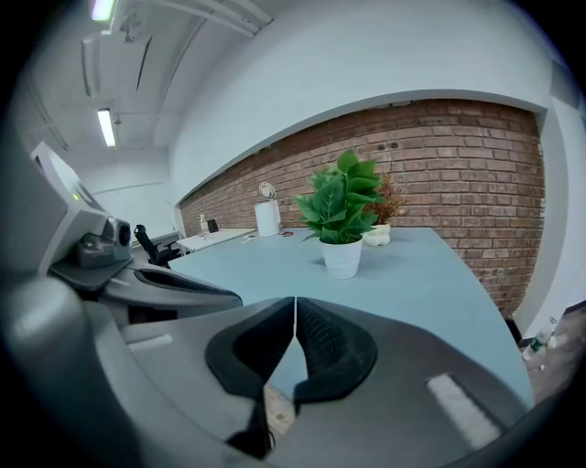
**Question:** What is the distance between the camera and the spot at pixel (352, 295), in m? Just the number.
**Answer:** 0.250

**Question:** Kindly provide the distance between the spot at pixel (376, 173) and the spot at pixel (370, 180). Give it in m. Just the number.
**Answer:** 0.535

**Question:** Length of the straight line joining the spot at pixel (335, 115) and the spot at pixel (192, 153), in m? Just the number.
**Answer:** 2.055

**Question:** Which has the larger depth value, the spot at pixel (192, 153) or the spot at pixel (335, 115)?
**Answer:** spot at pixel (192, 153)

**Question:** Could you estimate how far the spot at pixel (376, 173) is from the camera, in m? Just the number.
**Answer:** 0.631

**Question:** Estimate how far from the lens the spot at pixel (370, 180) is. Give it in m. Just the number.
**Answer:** 0.233

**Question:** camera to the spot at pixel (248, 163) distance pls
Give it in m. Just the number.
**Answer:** 1.151

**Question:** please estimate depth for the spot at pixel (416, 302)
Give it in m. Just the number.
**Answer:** 0.184

